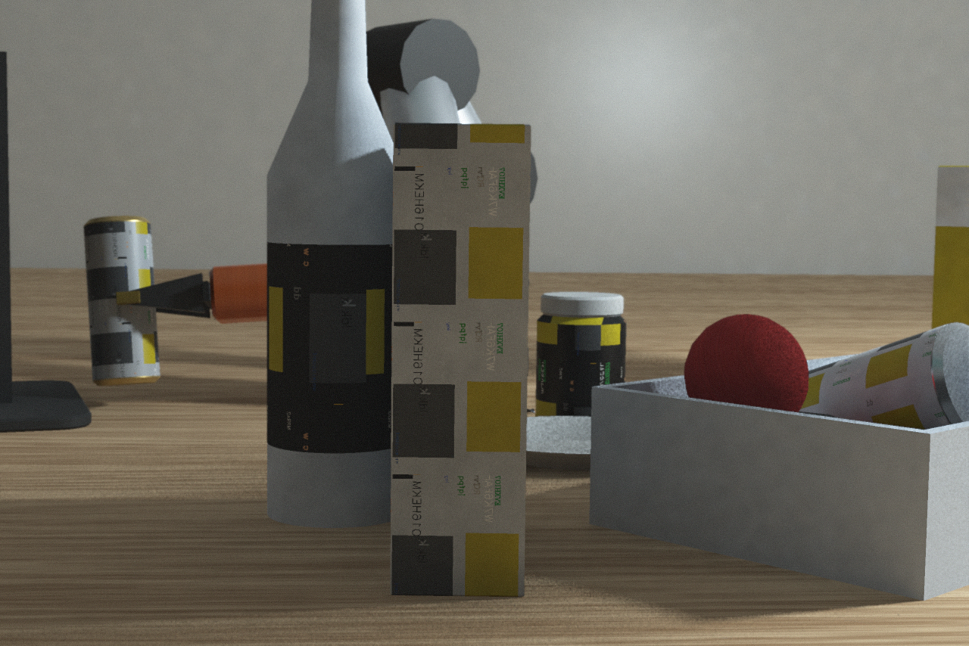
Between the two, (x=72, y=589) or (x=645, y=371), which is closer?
(x=72, y=589)

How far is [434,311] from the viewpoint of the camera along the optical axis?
64.3 centimetres

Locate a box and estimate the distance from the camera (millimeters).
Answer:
[459, 358], 645 millimeters

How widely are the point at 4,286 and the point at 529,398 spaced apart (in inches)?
17.45

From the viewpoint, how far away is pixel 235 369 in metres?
1.462

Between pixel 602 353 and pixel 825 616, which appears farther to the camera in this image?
pixel 602 353

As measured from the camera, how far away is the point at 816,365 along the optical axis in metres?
0.928

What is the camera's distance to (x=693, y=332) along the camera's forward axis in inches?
75.23

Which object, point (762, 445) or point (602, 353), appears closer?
point (762, 445)

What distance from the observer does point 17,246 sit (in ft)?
10.505

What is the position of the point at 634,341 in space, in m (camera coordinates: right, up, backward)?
(0.180, -0.022, -1.785)

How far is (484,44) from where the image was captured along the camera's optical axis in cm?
323.7

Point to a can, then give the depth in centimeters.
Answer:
(112, 322), 117.1 centimeters

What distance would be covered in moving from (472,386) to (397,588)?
0.316 ft

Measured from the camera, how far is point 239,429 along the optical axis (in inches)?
43.34

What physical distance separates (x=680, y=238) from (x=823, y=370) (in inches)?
96.47

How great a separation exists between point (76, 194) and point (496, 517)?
2.725 m

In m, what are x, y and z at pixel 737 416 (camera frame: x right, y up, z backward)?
(0.124, -0.046, -0.726)

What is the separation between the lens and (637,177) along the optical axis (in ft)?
10.789
